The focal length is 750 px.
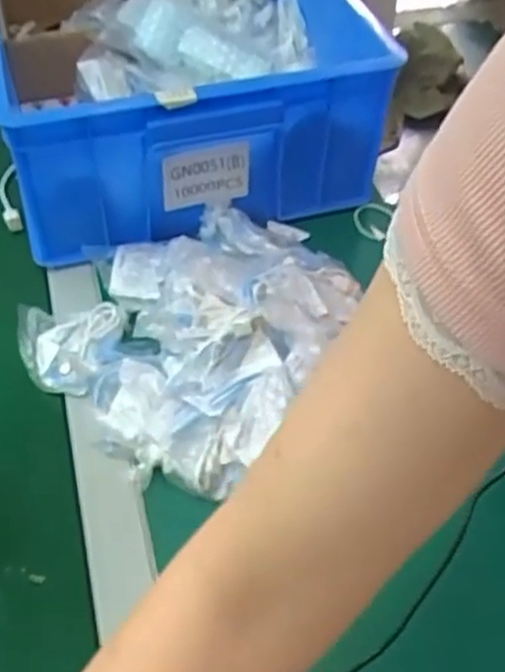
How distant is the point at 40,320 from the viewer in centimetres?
61.2

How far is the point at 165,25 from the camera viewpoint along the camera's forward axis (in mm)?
770

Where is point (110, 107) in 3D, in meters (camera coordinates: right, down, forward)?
(-0.108, -0.174, 0.561)

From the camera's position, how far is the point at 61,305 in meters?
0.70

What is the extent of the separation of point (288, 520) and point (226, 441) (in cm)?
27.3

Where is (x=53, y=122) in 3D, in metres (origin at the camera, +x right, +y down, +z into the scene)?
(-0.151, -0.162, 0.559)

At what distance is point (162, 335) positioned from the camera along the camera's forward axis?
22.28 inches

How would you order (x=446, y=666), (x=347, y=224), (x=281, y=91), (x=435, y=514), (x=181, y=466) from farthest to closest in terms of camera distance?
(x=347, y=224), (x=281, y=91), (x=181, y=466), (x=446, y=666), (x=435, y=514)

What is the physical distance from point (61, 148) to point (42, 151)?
0.58 inches

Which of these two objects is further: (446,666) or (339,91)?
(339,91)

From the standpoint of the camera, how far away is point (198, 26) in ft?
2.56

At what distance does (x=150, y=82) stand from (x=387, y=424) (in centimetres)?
61.8

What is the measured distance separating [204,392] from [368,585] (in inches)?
11.30

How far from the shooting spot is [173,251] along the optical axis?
2.054ft

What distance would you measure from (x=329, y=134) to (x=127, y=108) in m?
0.19

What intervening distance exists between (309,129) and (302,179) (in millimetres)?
57

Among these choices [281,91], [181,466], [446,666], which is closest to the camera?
[446,666]

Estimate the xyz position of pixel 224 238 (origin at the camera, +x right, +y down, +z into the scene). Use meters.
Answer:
(-0.024, -0.085, 0.647)

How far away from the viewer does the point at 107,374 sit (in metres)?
0.56

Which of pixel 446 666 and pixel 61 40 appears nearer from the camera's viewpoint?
pixel 446 666

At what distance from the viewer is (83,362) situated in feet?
1.89

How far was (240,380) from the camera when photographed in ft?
1.80

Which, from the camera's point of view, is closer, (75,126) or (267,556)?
(267,556)
